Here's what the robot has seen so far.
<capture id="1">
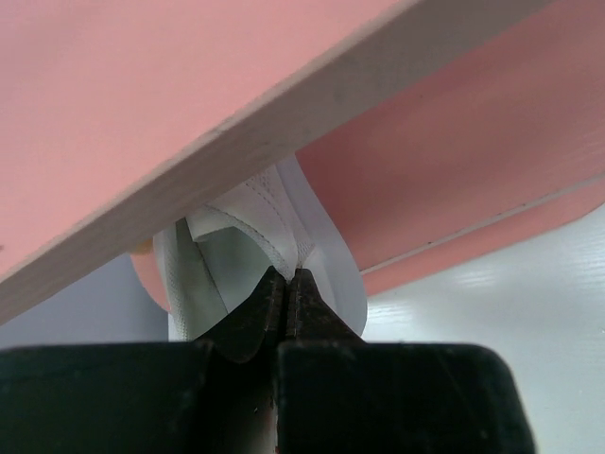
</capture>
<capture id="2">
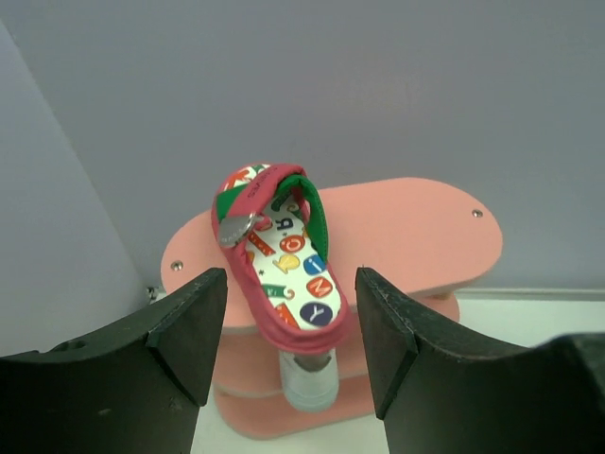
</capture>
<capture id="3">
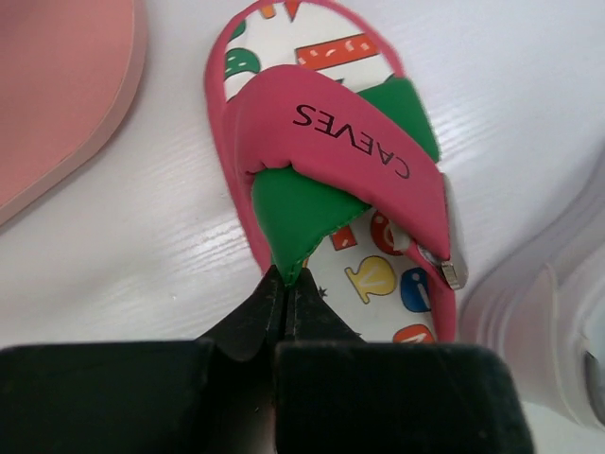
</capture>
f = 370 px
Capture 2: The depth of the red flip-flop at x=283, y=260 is 0.35 meters.
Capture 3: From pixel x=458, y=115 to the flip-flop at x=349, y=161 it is 0.12 meters.
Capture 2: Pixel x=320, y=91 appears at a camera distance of 0.50 meters.
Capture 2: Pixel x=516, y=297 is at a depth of 0.80 meters.
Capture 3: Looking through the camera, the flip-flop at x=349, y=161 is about 0.12 meters away.
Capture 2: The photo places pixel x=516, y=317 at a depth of 0.77 meters.
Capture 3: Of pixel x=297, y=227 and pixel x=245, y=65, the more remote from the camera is pixel x=245, y=65.
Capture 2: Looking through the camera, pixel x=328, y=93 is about 0.51 meters away.
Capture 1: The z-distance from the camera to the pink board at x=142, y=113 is 0.06 meters.
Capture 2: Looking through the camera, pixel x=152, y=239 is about 0.71 meters away.
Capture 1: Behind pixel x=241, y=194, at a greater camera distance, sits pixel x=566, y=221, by 0.18 meters.
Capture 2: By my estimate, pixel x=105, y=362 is 0.06 meters from the camera.
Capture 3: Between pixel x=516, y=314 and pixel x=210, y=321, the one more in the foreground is pixel x=516, y=314.
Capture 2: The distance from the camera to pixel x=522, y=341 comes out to 0.73 meters.
